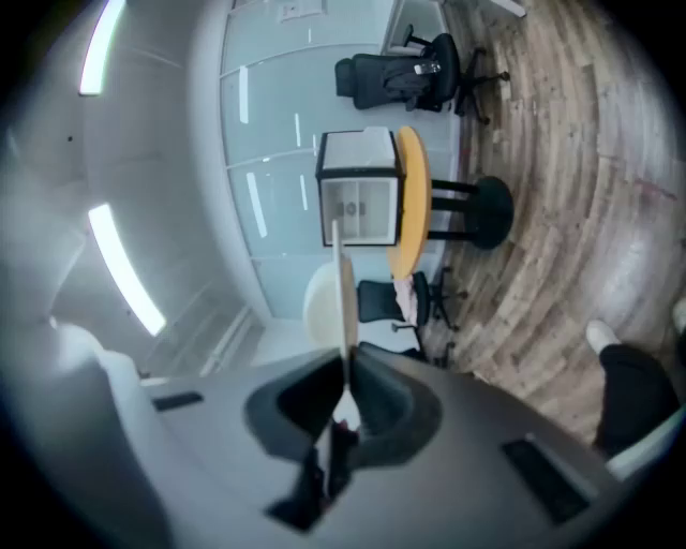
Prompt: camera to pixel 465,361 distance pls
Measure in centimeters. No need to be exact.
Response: Looks like 115 cm.

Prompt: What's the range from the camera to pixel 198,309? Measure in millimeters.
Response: The camera is 1658 mm from pixel 198,309.

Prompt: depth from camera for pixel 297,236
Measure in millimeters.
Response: 1687 mm or so.

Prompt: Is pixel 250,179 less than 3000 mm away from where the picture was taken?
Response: yes

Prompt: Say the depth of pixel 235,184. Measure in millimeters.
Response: 1404 mm.

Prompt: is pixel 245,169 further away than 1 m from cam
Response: yes

